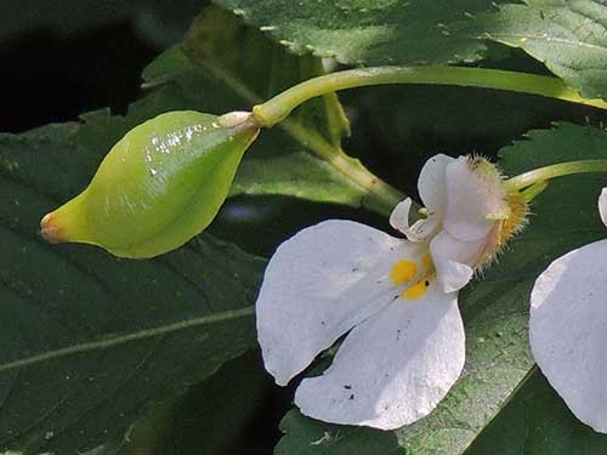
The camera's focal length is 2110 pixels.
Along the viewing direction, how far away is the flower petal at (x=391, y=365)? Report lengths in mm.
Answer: 171 millimetres
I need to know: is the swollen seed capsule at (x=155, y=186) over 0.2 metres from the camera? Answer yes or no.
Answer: no
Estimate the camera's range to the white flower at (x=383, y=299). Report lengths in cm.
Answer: 17.5 centimetres
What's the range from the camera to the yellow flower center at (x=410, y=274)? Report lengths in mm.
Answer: 175 millimetres
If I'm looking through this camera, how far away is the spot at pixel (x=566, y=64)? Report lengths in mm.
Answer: 177 millimetres
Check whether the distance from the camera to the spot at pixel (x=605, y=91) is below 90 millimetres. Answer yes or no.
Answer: no
